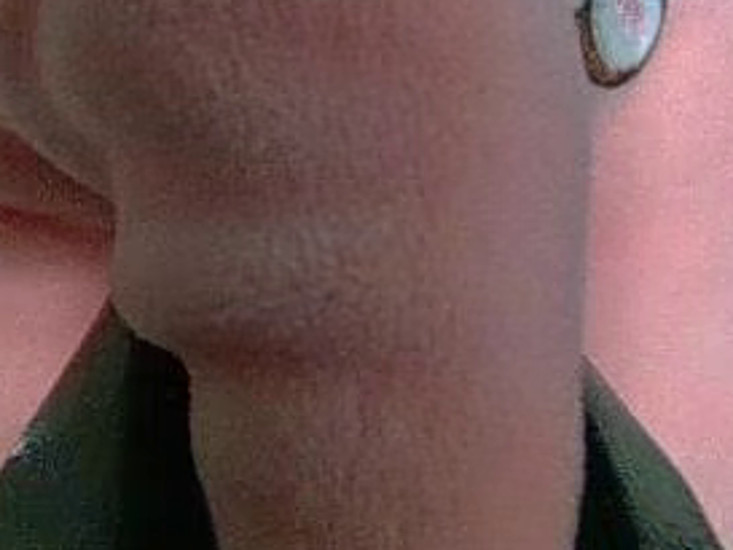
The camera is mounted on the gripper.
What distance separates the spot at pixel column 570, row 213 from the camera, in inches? 2.5 in.
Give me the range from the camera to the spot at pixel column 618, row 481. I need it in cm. 6.8 cm.
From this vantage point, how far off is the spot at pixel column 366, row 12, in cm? 5.6 cm.
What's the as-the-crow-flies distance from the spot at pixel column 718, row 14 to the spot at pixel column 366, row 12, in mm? 84 mm.
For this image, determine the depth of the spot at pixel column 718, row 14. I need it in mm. 128 mm.
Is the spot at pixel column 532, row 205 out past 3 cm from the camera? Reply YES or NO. YES.
